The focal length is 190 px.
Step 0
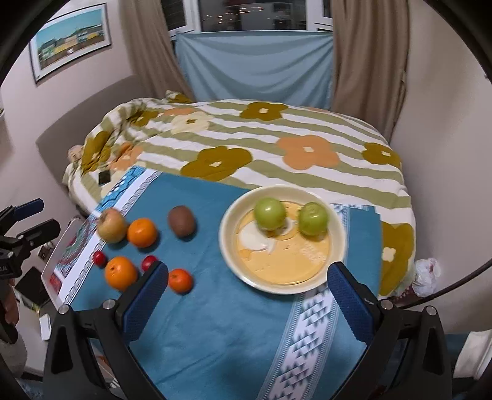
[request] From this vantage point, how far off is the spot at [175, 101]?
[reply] 140.8 cm
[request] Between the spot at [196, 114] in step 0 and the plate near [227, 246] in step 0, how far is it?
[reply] 107.5 cm
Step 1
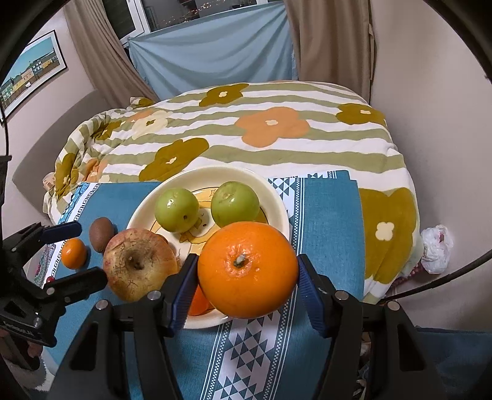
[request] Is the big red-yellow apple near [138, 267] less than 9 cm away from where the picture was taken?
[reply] Nope
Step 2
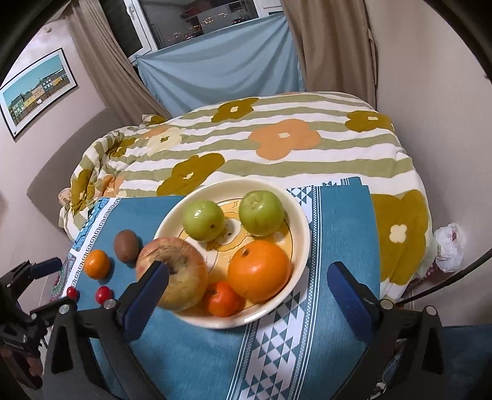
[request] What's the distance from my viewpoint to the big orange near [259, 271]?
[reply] 15.5 cm
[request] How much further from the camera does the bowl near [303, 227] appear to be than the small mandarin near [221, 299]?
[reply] 2.9 cm
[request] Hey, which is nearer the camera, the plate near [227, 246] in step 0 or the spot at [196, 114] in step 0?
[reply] The plate near [227, 246] in step 0
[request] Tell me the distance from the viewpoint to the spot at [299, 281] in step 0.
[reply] 25.9 cm
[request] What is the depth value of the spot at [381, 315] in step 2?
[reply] 5.5 cm
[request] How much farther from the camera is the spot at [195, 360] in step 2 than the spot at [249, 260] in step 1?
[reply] 6.4 cm
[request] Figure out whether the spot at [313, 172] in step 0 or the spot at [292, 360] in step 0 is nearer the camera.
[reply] The spot at [292, 360] in step 0
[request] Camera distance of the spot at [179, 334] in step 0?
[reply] 22.1 cm
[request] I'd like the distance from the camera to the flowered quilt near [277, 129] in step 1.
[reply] 64.5 cm
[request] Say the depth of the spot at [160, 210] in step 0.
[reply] 37.9 cm
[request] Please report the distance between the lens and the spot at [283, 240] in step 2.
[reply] 22.1 cm
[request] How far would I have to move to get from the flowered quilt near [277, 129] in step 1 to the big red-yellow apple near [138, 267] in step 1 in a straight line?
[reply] 65.1 cm
